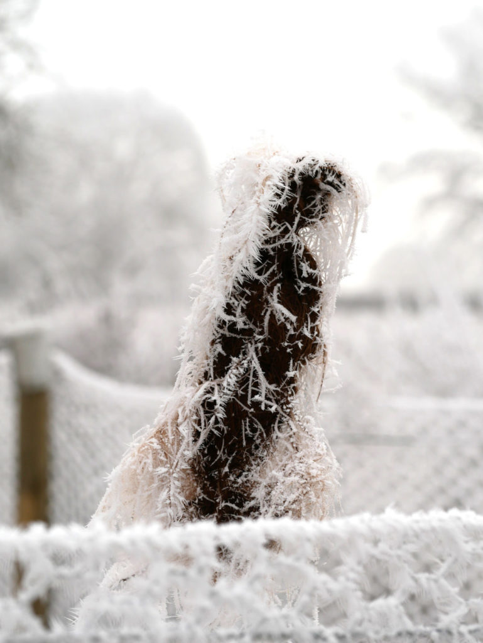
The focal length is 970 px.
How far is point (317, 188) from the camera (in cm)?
79.8
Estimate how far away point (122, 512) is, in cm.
81.9
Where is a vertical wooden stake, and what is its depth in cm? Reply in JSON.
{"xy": [31, 433], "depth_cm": 212.9}
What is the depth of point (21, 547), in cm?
63.2
